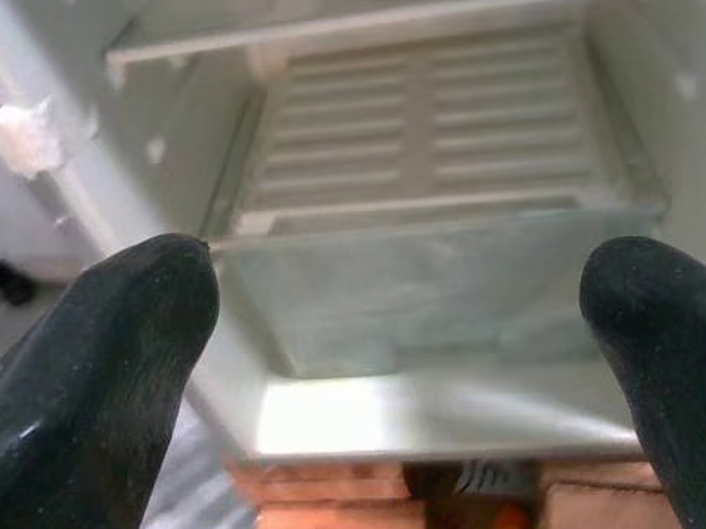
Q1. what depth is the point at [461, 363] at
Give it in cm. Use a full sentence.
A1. Relative to the camera, the point at [461, 363] sits at a depth of 65.5 cm.

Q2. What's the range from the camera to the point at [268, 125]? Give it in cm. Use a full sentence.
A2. In camera coordinates, the point at [268, 125] has a depth of 60.8 cm.

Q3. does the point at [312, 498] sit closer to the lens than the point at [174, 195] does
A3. no

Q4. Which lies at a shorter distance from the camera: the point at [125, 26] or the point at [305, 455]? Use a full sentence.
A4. Comparing how far the point at [125, 26] and the point at [305, 455] are from the camera, the nearer is the point at [125, 26].

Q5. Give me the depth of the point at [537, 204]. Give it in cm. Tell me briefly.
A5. The point at [537, 204] is at a depth of 48.2 cm.

